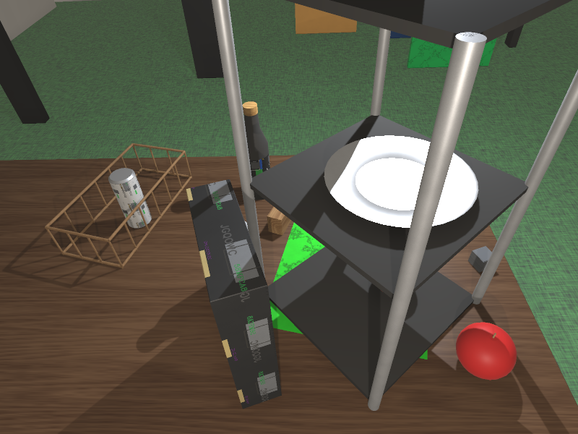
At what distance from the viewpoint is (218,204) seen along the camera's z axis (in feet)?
1.671

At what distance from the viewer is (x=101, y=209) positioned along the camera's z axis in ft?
3.075

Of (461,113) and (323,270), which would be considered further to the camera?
(323,270)

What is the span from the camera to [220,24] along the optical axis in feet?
1.338

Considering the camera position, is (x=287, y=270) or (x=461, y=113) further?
(x=287, y=270)

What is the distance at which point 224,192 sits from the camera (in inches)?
20.76

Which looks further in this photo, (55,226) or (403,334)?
(55,226)

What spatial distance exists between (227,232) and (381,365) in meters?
0.252

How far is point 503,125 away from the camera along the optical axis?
2.264m

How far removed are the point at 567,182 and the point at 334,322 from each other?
1762 millimetres

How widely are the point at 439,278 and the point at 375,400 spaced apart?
283 mm

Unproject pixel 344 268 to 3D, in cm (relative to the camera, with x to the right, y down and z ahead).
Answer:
(10.8, 10.1, 76.4)

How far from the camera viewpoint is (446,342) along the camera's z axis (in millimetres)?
653

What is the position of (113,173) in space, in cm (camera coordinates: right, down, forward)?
(-36.3, -8.9, 81.2)

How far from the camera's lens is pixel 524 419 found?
56.2 cm

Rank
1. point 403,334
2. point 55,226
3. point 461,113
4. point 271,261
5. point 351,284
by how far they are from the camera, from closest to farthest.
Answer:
point 461,113 < point 403,334 < point 351,284 < point 271,261 < point 55,226

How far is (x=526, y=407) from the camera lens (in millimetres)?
574

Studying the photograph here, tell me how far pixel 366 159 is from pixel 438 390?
0.366 meters

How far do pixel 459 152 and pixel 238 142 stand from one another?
33.0 cm

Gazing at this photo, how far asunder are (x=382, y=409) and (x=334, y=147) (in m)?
0.399

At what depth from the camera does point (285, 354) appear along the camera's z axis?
650 mm

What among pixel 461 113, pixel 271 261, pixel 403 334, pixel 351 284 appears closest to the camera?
pixel 461 113

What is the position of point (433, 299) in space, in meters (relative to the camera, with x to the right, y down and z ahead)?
(0.261, 0.147, 0.705)
